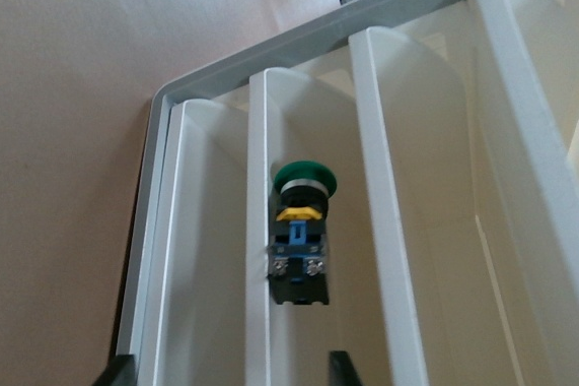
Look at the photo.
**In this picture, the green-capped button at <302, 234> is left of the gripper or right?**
Right

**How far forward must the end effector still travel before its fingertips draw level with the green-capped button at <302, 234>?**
2.8cm

